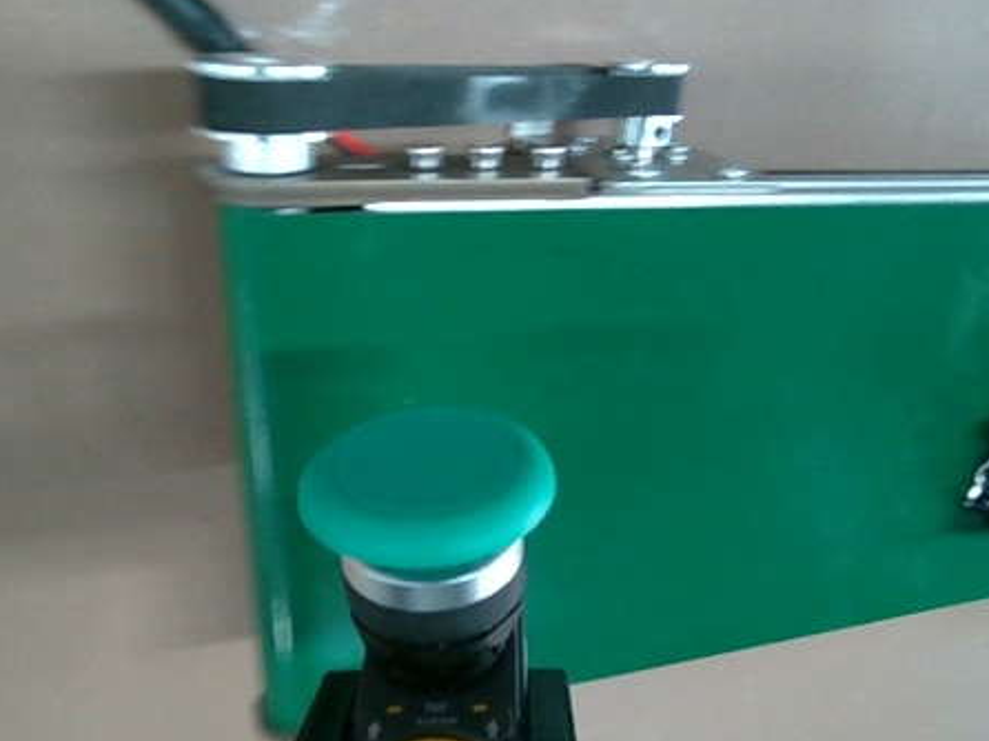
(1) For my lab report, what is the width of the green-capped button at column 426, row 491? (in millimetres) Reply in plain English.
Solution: The green-capped button at column 426, row 491 is approximately 40 millimetres in width.
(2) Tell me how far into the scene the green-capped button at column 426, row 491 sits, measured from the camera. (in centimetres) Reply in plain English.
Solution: Along the camera's viewing axis, the green-capped button at column 426, row 491 is 13.1 centimetres out.
